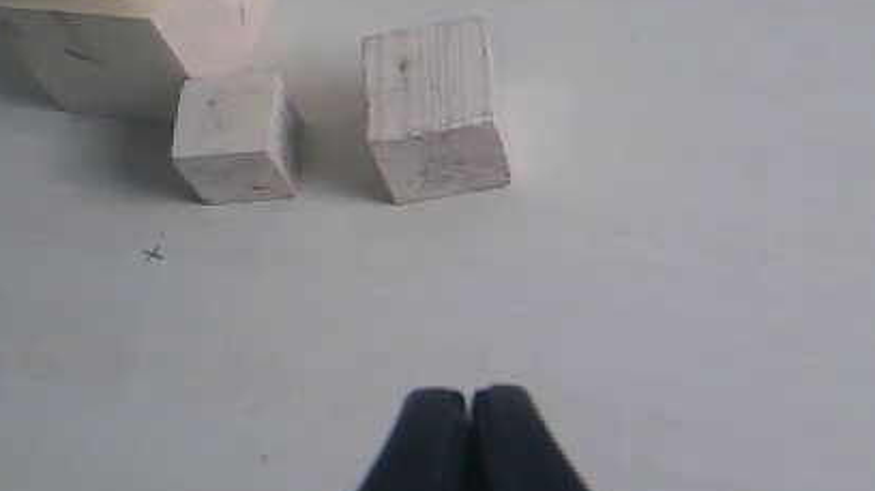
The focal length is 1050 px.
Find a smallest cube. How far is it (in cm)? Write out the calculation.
Pixel: (236, 134)
Edges: (173, 144), (301, 132)
Size in the image = sqrt((301 - 173)**2 + (144 - 132)**2) = 129 px
Actual size ~ 5.3 cm
Distance from the camera = focal length * actual size / size in the image = 1050 * 5.3 / 129 = 43.1 cm
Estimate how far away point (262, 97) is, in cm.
42.2
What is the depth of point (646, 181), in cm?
41.3
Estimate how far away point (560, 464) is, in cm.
9.8
